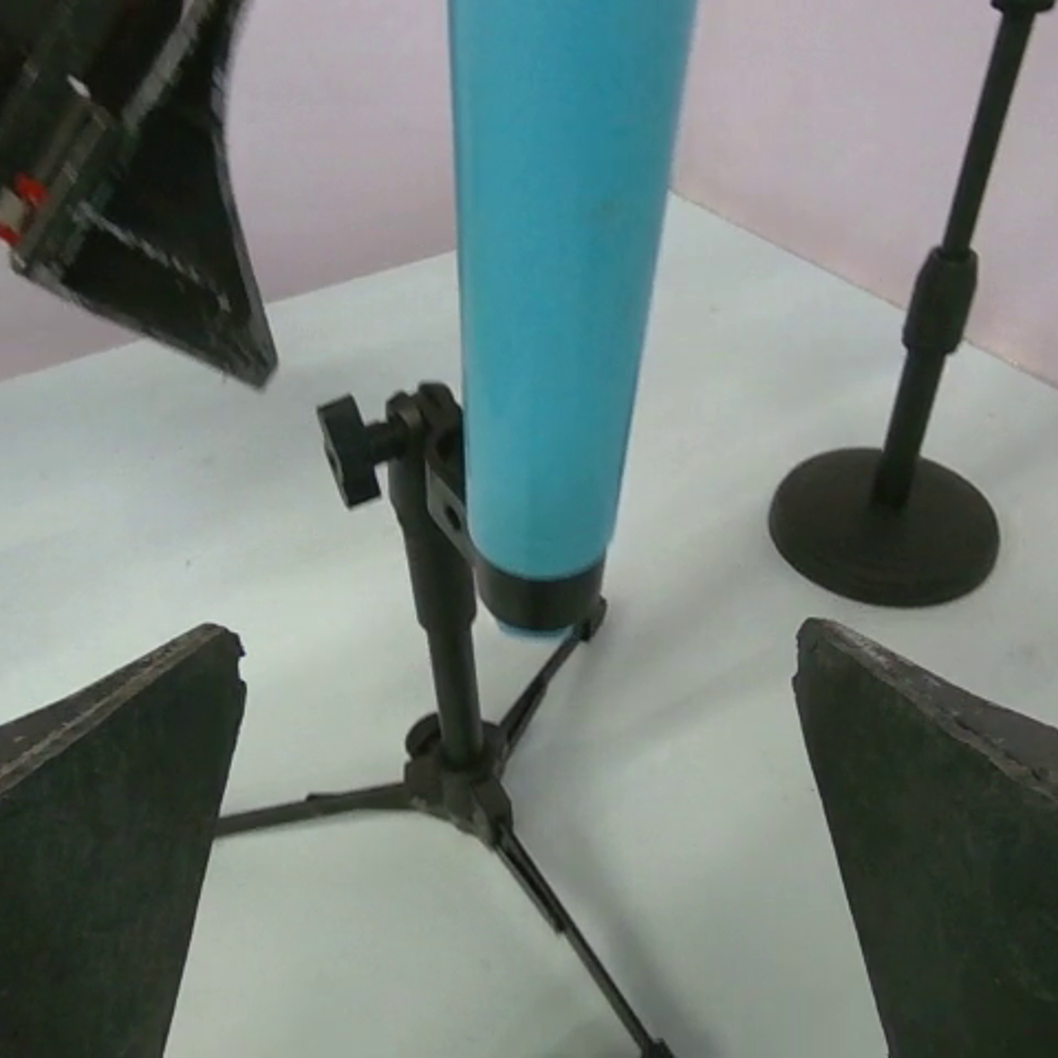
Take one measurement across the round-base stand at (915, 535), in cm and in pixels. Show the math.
Real span ≈ 10.8 cm
Edges: (772, 504), (998, 554)
Apparent span = √((998 - 772)² + (554 - 504)²) = 231 px
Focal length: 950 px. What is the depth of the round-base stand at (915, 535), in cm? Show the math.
Depth = focal length · real span / apparent span = 950 · 10.8 / 231 = 44.4 cm
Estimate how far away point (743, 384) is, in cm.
58.9
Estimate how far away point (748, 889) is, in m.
0.339
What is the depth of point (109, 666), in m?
0.434
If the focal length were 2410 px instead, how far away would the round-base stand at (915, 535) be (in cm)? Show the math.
Depth = focal length · real span / apparent span = 2410 · 10.8 / 231 = 112.7 cm
